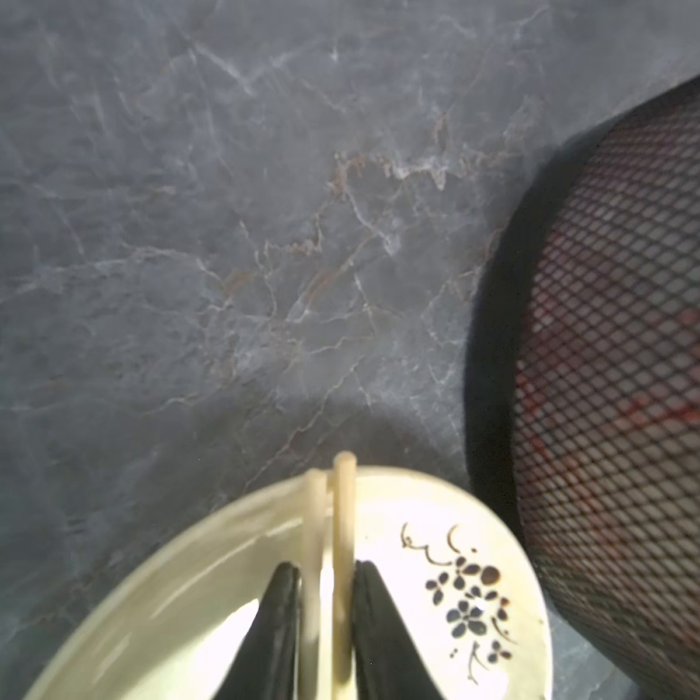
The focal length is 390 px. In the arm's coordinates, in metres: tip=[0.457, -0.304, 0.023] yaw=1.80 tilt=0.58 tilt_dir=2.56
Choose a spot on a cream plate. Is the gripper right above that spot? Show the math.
Cream plate: pixel (154, 645)
Spot straight below the gripper: (324, 575)
Offset right in the picture ≈ -0.038 m
Offset up in the picture ≈ -0.009 m
Picture right, in the arm's axes = (cos(yaw), sin(yaw)) = (cos(1.80), sin(1.80)) = (-0.227, 0.974)
Picture up, in the arm's axes = (-sin(yaw), cos(yaw)) = (-0.974, -0.227)
Move = offset right × picture right + offset up × picture up = -0.038 × (-0.227, 0.974) + (-0.009) × (-0.974, -0.227) = (0.017, -0.035) m
New position = tip + move = (0.457, -0.304) + (0.017, -0.035) = (0.474, -0.339) m
Distance to move = √(0.017² + (-0.035)²) = 0.039 m
Lined up (within 0.02 m)? 0.039 ≥ 0.02, so no
